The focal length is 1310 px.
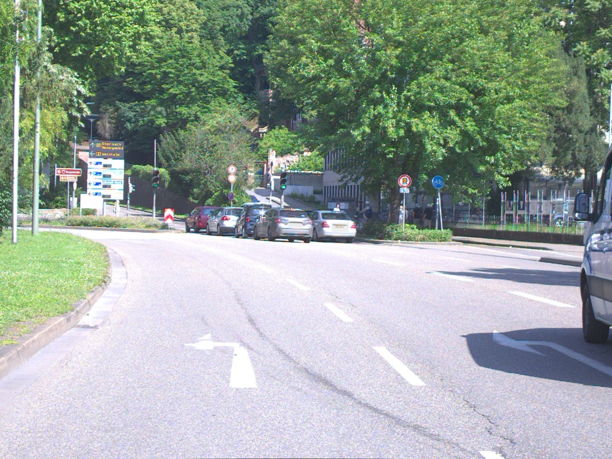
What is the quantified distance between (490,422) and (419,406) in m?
0.86

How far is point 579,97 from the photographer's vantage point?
6984 cm

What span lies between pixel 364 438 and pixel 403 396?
6.06ft

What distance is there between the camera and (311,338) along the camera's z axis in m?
15.0

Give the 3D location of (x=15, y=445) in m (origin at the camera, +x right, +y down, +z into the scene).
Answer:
(-1.82, 1.35, 8.18)

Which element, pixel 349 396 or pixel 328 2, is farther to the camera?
pixel 328 2

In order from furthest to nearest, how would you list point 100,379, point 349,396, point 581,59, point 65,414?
point 581,59 → point 100,379 → point 349,396 → point 65,414

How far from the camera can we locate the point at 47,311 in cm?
1598

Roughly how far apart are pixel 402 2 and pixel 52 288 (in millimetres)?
39883

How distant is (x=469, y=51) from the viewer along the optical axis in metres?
58.2

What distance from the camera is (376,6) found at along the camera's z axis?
58.2 metres

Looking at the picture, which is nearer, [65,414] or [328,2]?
[65,414]

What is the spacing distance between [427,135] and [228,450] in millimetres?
52904

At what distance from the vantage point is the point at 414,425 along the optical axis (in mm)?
9003

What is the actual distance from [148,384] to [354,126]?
54734mm

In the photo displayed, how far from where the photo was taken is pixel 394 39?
56812 mm

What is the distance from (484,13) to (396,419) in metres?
54.1

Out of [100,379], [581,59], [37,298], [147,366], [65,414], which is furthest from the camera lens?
[581,59]

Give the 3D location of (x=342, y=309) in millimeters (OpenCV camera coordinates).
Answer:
(520, 1143, 18807)

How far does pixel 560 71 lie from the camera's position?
61876 millimetres

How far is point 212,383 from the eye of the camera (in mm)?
11104

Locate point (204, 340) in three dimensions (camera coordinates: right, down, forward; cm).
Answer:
(-113, 124, 1465)

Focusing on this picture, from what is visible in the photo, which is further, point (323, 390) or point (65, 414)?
point (323, 390)
